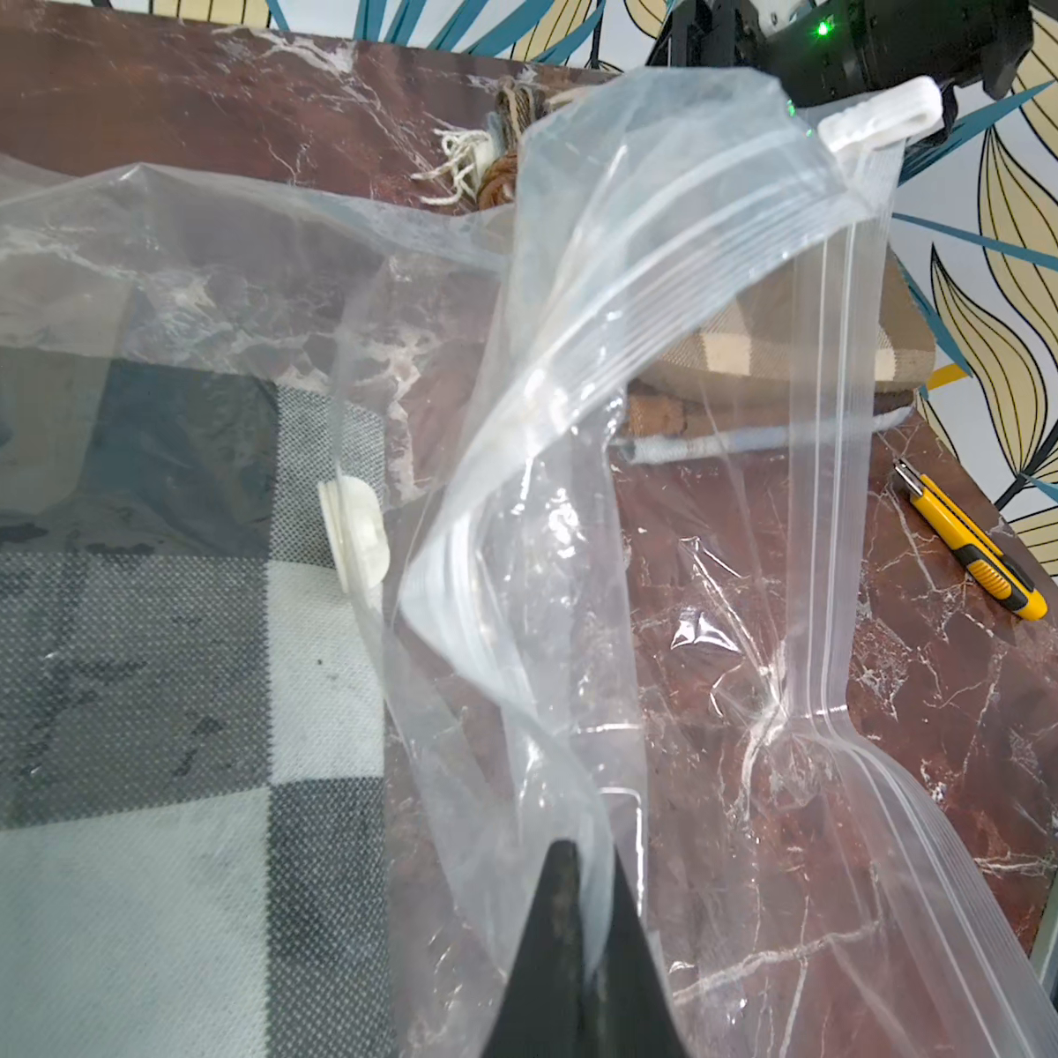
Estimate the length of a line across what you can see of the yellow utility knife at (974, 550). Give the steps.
Actual size ≈ 15.4 cm
Edge pixels: (895, 471), (1041, 617)
Apparent size = √((1041 − 895)² + (617 − 471)²) = 206 px
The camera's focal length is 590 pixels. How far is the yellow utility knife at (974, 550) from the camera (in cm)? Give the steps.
Distance = focal length × actual size / apparent size = 590 × 15.4 / 206 = 44.1 cm
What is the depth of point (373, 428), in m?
0.295
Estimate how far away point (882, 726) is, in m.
0.358
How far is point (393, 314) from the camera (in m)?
0.336
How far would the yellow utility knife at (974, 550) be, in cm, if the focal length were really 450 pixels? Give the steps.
Distance = focal length × actual size / apparent size = 450 × 15.4 / 206 = 33.6 cm
